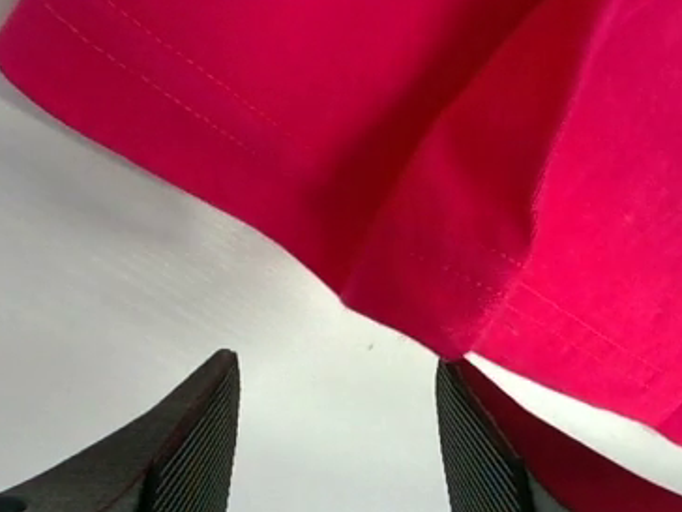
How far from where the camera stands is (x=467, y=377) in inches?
4.96

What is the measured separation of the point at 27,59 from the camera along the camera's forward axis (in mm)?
127

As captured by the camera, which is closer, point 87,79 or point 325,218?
point 87,79

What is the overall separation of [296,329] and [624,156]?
0.093 m

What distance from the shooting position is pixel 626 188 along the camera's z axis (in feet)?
0.620

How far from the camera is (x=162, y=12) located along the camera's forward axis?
13.0cm

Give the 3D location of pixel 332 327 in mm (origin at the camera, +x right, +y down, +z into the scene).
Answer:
(-2, 19, 194)

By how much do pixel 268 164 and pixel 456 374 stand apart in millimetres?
58

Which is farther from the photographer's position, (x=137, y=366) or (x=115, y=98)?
(x=137, y=366)

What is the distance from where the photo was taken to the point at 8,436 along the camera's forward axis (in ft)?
0.610

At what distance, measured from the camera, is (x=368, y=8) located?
0.457 ft

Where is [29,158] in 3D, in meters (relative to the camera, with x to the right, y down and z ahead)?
(-0.060, -0.019, 0.143)

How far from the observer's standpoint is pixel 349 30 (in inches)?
5.56

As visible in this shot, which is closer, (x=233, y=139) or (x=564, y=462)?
(x=564, y=462)

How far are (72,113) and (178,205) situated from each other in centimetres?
3.2

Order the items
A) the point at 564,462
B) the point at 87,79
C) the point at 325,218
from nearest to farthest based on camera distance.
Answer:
the point at 564,462, the point at 87,79, the point at 325,218

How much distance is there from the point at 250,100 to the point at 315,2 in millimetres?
22

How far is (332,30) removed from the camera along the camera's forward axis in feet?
0.460

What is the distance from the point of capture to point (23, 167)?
144 mm

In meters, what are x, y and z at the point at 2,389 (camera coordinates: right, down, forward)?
(-0.081, 0.032, 0.176)

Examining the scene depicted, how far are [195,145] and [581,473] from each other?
0.316ft

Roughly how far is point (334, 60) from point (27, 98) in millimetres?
58

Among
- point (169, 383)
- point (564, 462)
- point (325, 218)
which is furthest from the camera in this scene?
point (169, 383)
